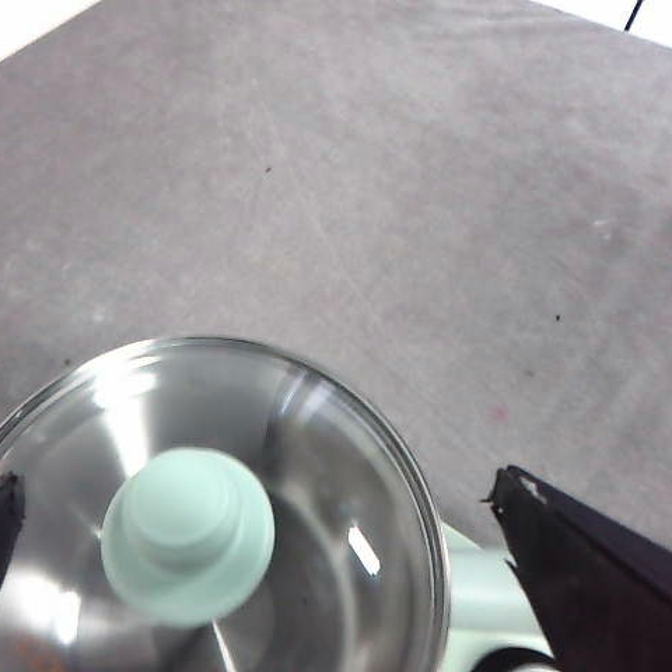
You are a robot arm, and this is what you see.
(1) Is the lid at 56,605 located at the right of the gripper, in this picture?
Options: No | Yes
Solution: No
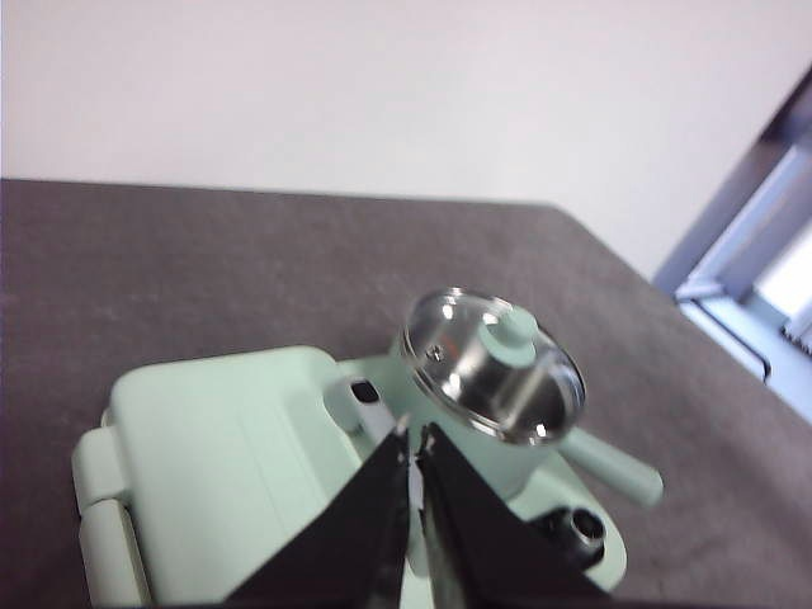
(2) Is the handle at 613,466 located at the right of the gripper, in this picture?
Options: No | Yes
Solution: Yes
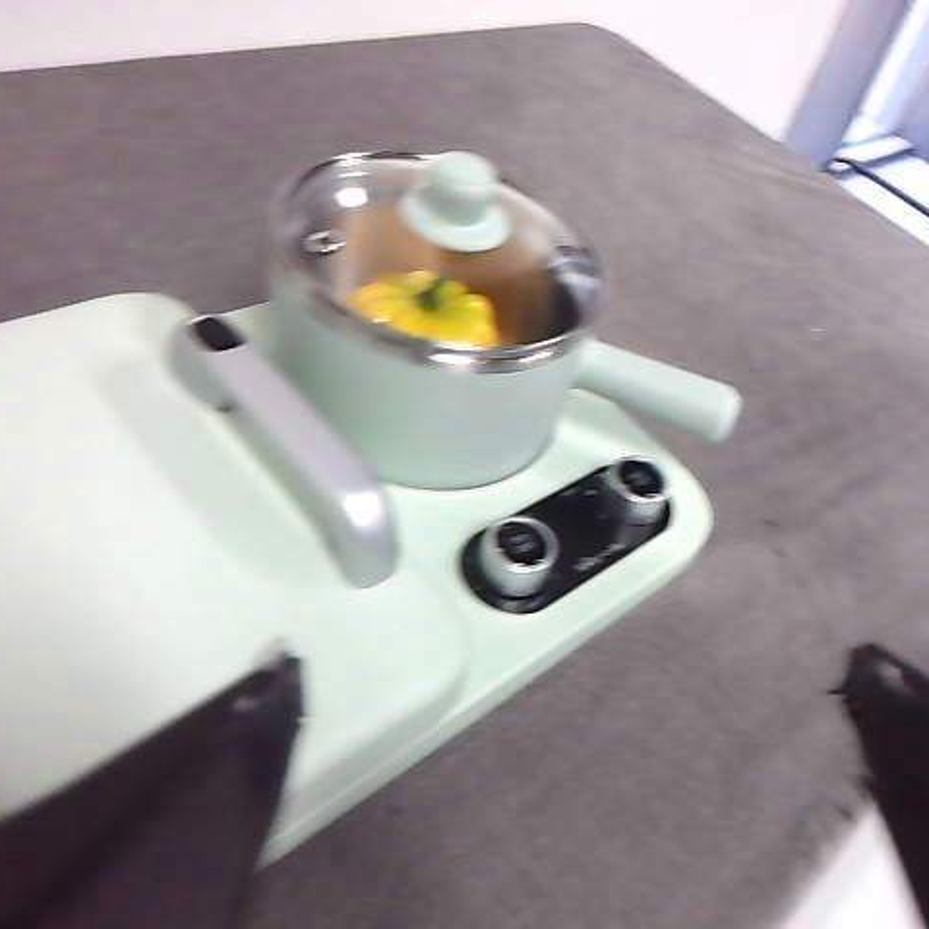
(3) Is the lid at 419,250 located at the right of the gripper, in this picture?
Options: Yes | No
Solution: No
